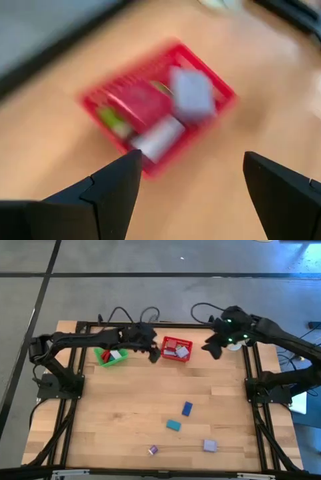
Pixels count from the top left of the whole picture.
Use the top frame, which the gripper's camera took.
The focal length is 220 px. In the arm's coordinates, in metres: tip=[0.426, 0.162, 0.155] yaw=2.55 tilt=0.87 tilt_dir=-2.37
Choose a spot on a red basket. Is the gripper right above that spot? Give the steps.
Red basket: at (225, 101)
Spot straight below the gripper: (148, 203)
Error right in the picture ≈ 0.085 m
Error up in the picture ≈ 0.121 m
Picture right, in the arm's axes = (cos(yaw), sin(yaw)) = (cos(2.55), sin(2.55)) = (-0.830, 0.558)
Picture up, in the arm's axes = (-sin(yaw), cos(yaw)) = (-0.558, -0.830)
Move = error right × picture right + error up × picture up = 0.085 × (-0.830, 0.558) + 0.121 × (-0.558, -0.830) = (-0.138, -0.053) m
Goal = tip + move = (0.426, 0.162) + (-0.138, -0.053) = (0.288, 0.109) m
Length of the move = √((-0.138)² + (-0.053)²) = 0.148 m
Lined up (within 0.02 m)? 0.148 ≥ 0.02, so no
